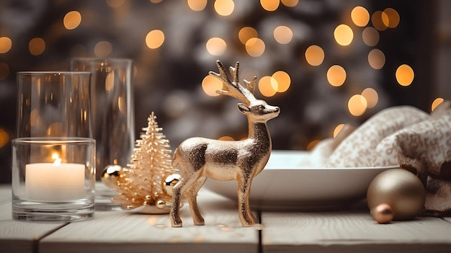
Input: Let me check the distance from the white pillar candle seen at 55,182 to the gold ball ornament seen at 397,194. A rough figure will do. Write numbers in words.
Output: Three hundred sixty-five millimetres.
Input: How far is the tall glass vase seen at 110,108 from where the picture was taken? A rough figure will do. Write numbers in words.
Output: One thousand fifty-one millimetres.
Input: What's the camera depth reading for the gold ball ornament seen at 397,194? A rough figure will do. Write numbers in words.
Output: Nine hundred thirty-two millimetres.
